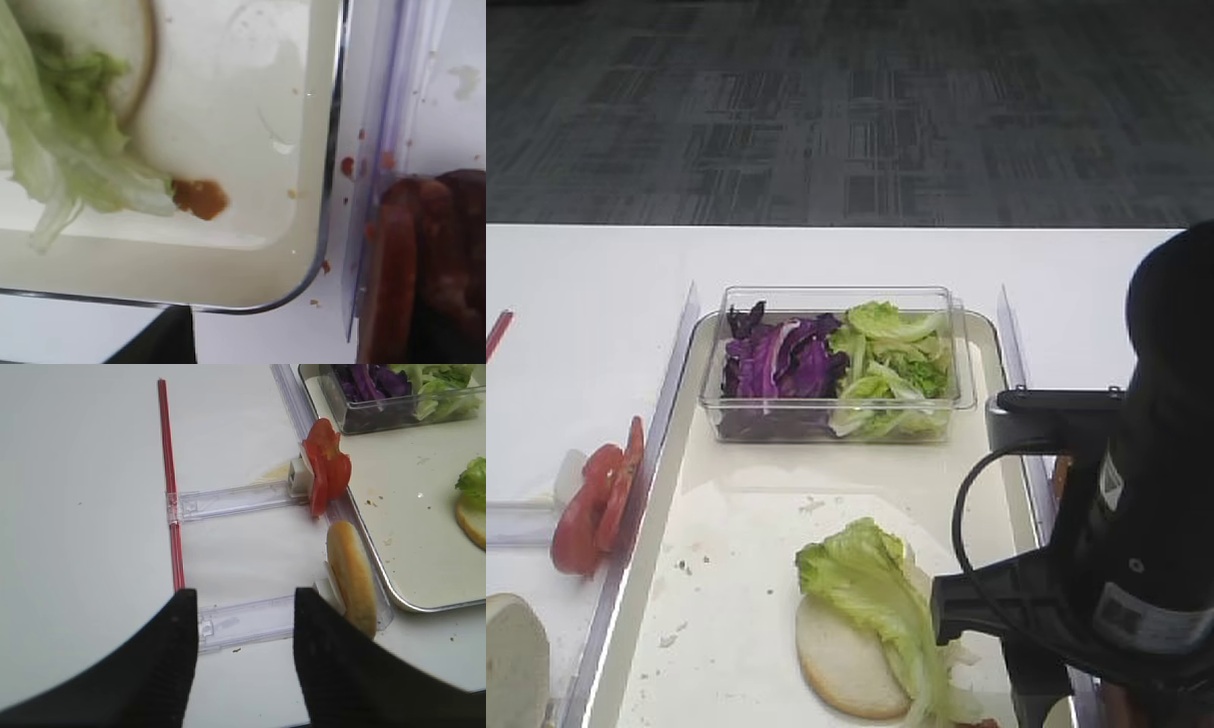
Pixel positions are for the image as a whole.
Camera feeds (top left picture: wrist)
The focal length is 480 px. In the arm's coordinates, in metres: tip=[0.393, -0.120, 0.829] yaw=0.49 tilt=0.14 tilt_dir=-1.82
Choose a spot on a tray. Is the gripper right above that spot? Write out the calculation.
Tray: at (261, 116)
Spot straight below the gripper: (313, 258)
Gap right in the picture ≈ -0.019 m
Gap up in the picture ≈ 0.039 m
Picture right, in the arm's axes = (cos(yaw), sin(yaw)) = (cos(0.49), sin(0.49)) = (0.882, 0.471)
Picture up, in the arm's axes = (-sin(yaw), cos(yaw)) = (-0.471, 0.882)
Move = gap right · picture right + gap up · picture up = -0.019 · (0.882, 0.471) + 0.039 · (-0.471, 0.882) = (-0.035, 0.025) m
Target = tip + move = (0.393, -0.120) + (-0.035, 0.025) = (0.358, -0.095) m
Distance to move = √((-0.035)² + 0.025²) = 0.043 m
Lined up (within 0.02 m)? 0.043 ≥ 0.02, so no
